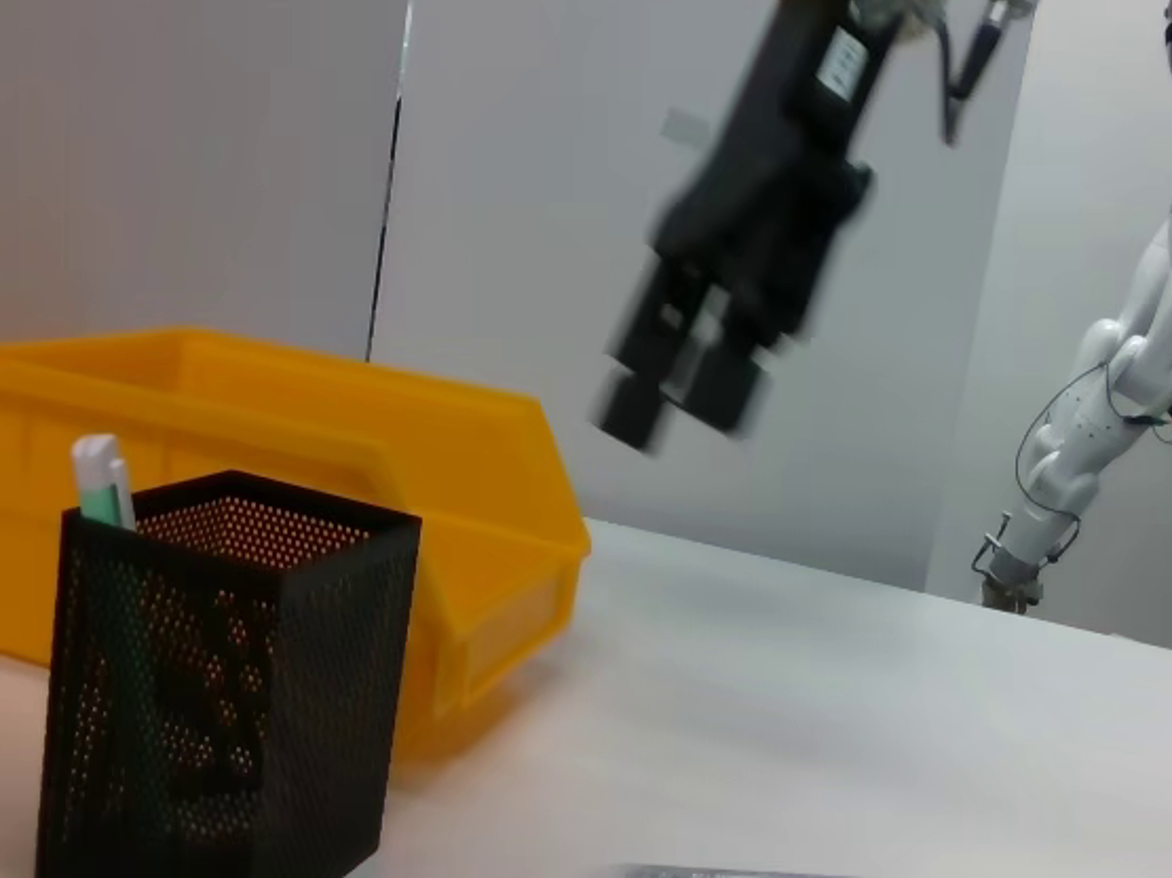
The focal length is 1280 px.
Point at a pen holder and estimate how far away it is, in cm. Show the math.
Pixel: (235, 712)
Edges: (51, 667), (399, 694)
Apparent span = sqrt((399 - 51)**2 + (694 - 667)**2) = 349 px
Real span ~ 9.7 cm
Distance = focal length * real span / apparent span = 1280 * 9.7 / 349 = 35.6 cm
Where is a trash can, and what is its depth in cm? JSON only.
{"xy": [319, 437], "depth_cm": 44.1}
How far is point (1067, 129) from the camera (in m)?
2.352
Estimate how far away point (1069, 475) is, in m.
1.847
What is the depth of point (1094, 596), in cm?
247.3
